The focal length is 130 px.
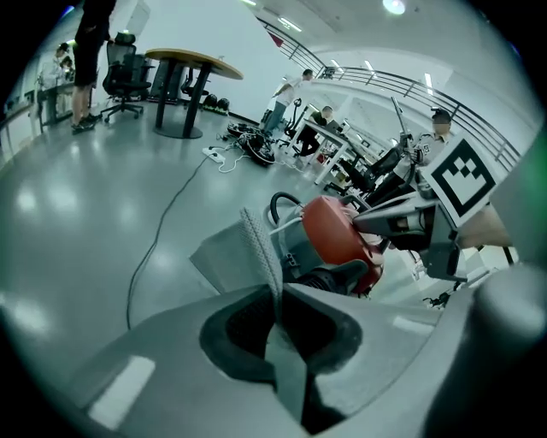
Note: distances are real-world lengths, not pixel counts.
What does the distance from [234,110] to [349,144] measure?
3.259m

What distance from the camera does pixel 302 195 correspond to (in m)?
1.269

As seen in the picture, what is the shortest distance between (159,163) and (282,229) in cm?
93.2

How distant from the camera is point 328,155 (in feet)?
11.231

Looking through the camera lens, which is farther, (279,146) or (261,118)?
(261,118)

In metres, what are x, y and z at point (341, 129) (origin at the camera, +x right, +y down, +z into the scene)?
(1.020, -1.360, 1.604)

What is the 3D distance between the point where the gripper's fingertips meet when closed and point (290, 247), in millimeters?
129

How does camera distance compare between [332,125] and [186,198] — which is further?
[332,125]

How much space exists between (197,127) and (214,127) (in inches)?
13.36

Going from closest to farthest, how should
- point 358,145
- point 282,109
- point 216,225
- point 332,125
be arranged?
point 216,225, point 332,125, point 282,109, point 358,145

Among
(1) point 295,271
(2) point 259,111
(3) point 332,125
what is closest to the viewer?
(1) point 295,271

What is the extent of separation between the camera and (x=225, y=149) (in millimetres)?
1179

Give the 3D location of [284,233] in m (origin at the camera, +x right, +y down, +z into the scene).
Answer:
(0.020, 0.028, 0.255)

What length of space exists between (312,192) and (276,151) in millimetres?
1093

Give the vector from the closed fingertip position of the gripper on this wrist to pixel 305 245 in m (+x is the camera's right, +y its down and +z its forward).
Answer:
(0.046, -0.007, 0.106)

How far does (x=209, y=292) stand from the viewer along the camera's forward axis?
383 millimetres

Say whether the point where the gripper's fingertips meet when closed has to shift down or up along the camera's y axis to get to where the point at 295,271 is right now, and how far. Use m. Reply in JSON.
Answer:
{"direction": "down", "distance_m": 0.040}

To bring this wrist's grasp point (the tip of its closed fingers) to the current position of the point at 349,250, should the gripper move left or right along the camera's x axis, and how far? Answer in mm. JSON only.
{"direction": "right", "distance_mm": 101}

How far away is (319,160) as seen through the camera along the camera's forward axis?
384.4 cm

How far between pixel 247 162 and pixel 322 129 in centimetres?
134.5

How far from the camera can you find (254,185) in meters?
0.963

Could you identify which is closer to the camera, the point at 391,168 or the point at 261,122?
the point at 391,168

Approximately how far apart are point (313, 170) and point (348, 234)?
2.468m

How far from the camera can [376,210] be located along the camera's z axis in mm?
163

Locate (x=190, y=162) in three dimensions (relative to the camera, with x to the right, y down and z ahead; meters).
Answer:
(-0.605, -0.409, 0.789)

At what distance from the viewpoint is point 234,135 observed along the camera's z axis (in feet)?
5.232

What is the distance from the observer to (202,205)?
0.611 metres
